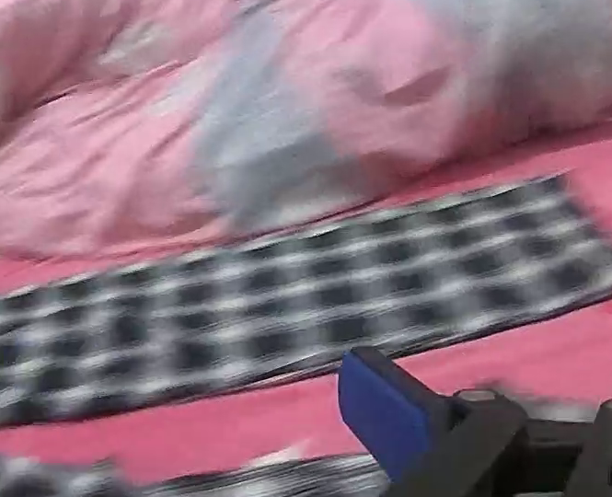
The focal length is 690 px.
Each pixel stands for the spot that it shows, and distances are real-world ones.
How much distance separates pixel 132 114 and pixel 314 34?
257 mm

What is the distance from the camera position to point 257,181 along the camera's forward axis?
673mm

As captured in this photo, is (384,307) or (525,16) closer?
(384,307)

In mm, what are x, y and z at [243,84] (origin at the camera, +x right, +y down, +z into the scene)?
(-65, -178, 730)

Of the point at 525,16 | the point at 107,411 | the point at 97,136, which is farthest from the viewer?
the point at 97,136

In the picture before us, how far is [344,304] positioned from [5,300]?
369mm

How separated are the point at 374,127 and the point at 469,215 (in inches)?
5.06

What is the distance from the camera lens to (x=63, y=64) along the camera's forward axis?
0.917 m

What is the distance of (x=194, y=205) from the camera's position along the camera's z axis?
2.261 feet

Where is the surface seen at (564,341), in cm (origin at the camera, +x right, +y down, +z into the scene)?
(17.9, 6.3, 44.3)

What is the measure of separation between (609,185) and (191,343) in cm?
43.0

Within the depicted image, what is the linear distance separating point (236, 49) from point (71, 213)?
288mm

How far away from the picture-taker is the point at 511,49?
2.175 ft

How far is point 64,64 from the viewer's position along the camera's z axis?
0.919 meters

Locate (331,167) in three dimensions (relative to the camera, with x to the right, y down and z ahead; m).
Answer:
(0.026, -0.079, 0.669)

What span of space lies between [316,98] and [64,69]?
447 mm

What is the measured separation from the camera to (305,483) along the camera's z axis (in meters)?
0.371

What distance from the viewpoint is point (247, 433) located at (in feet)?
1.400

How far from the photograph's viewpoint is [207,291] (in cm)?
61.9

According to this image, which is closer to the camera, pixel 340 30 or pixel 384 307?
pixel 384 307

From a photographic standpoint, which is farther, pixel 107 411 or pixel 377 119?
pixel 377 119

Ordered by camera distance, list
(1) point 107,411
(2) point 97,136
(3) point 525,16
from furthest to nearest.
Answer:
1. (2) point 97,136
2. (3) point 525,16
3. (1) point 107,411

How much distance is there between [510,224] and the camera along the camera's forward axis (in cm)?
61.3
